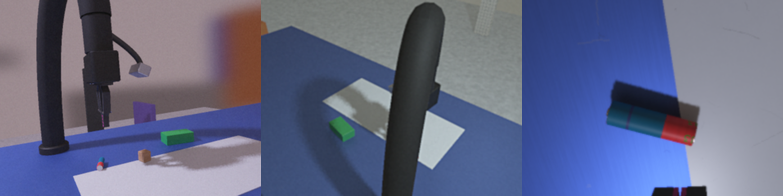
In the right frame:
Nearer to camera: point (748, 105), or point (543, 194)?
Point (748, 105)
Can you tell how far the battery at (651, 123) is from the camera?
Roughly 220mm
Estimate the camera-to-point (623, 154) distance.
Roughly 248mm
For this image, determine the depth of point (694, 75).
Roughly 221mm
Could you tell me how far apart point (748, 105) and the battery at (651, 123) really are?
Roughly 57mm
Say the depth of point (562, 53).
Roughly 230mm
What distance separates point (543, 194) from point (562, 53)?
Roughly 98mm
